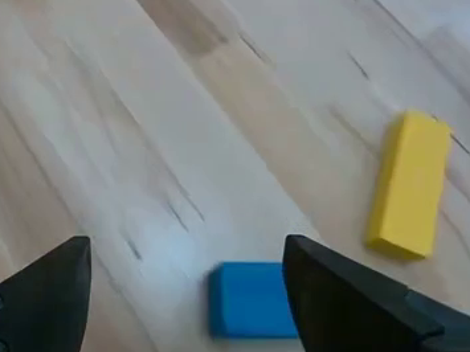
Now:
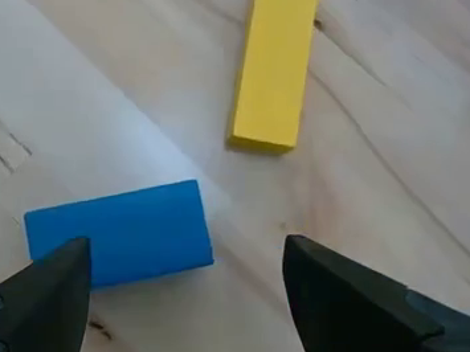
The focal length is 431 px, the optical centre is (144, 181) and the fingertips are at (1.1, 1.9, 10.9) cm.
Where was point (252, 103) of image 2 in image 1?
[395, 216]
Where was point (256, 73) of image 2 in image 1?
[399, 193]
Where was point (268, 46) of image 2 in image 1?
[410, 175]
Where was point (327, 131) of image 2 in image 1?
[447, 253]
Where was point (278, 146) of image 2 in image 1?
[412, 254]
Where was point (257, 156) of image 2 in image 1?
[386, 261]
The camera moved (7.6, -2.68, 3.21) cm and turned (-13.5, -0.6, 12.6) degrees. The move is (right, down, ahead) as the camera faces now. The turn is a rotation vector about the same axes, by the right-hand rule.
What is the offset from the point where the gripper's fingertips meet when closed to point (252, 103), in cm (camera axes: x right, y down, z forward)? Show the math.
In image 1: (395, 216)
Lens distortion: small
Corrected for the turn = (395, 216) rotated by (13.5, 0.6, -12.6) degrees = (397, 56)
Disparity in x = 397 - 252 = 145 px
Pixels from centre = 397 - 144 = 253 px
Depth = (focal length * move right - pixels from centre * move ahead) / disparity = (431 * 7.6 - 253 * 3.21) / 145 = (3275.6 - 812.13) / 145 = 2463.47 / 145 = 17.0 cm
Right of the camera = (x - centre x) * depth / focal length = (252 - 144) * 17.0 / 431 = 4.3 cm
Down from the camera = (y - centre y) * depth / focal length = (103 - 181) * 17.0 / 431 = -3.1 cm
Offset = (right, down, depth) - fingertips = (4.3, -3.1, 17.0) - (1.1, 1.9, 10.9) = (3.2, -5.0, 6.1) cm
Between the fingers? no
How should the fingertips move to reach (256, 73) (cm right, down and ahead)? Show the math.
In image 1: (399, 193)
Lens distortion: small
Corrected for the turn = (399, 193) rotated by (13.5, 0.6, -12.6) degrees = (400, 31)
Disparity in x = 400 - 256 = 144 px
Pixels from centre = 400 - 144 = 256 px
Depth = (focal length * move right - pixels from centre * move ahead) / disparity = (431 * 7.6 - 256 * 3.21) / 144 = (3275.6 - 821.76) / 144 = 2453.84 / 144 = 17.0 cm
Right of the camera = (x - centre x) * depth / focal length = (256 - 144) * 17.0 / 431 = 4.4 cm
Down from the camera = (y - centre y) * depth / focal length = (73 - 181) * 17.0 / 431 = -4.3 cm
Offset = (right, down, depth) - fingertips = (4.4, -4.3, 17.0) - (1.1, 1.9, 10.9) = (3.3, -6.2, 6.1) cm
Between the fingers? no
